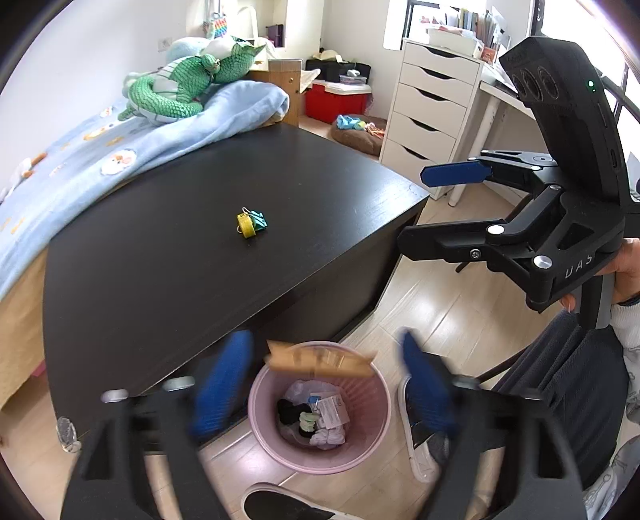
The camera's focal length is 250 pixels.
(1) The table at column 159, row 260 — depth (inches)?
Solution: 9.3 in
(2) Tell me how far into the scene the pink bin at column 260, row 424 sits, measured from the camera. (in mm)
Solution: 306 mm
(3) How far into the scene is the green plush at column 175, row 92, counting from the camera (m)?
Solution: 0.383 m
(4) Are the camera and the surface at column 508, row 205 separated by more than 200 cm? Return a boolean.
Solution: false
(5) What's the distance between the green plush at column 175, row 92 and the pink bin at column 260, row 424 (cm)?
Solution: 69.6 cm
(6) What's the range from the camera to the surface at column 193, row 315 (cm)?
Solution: 20.0 cm
